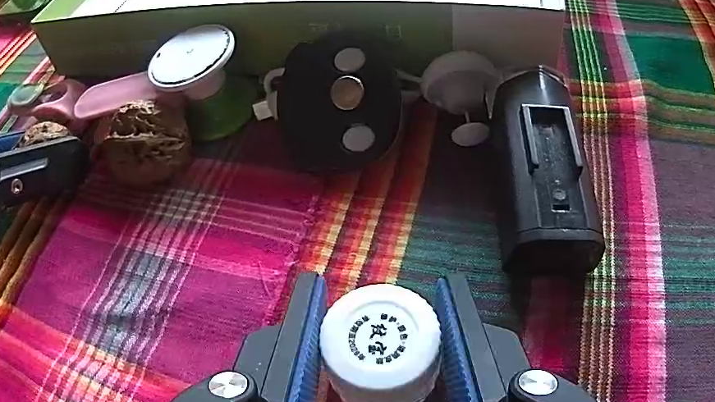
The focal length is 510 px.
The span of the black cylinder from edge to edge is 25 millimetres.
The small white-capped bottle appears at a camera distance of 104 millimetres.
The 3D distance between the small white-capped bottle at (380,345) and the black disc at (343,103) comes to 75 millimetres.
